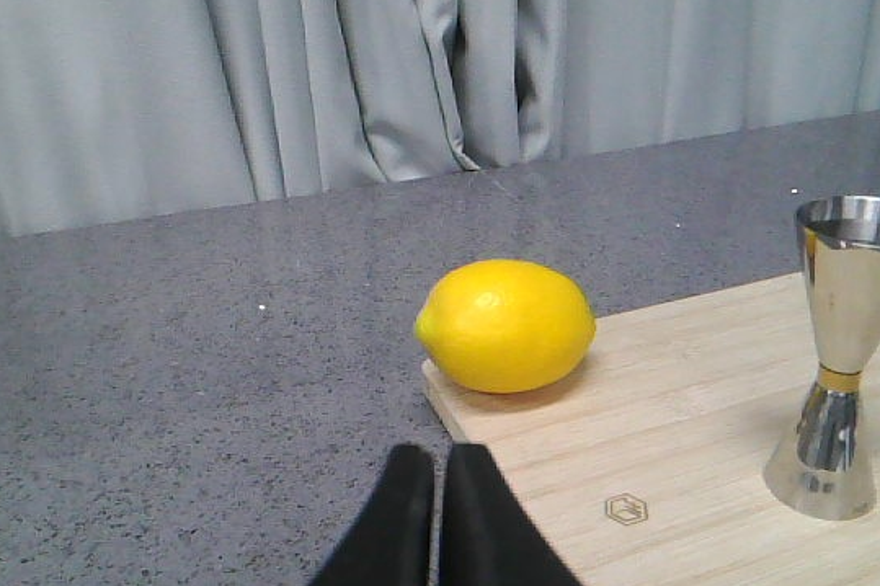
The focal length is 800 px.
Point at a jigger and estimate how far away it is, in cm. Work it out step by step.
Location: (846, 359)
Edges: (794, 509), (878, 197)
Span in pixels = √((878 − 794)² + (509 − 197)²) = 323 px
True span ≈ 12.3 cm
Depth = focal length × true span ÷ span in pixels = 800 × 12.3 ÷ 323 = 30.5 cm
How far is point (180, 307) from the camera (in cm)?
52.9
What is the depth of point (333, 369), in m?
0.454
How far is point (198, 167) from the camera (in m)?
0.677
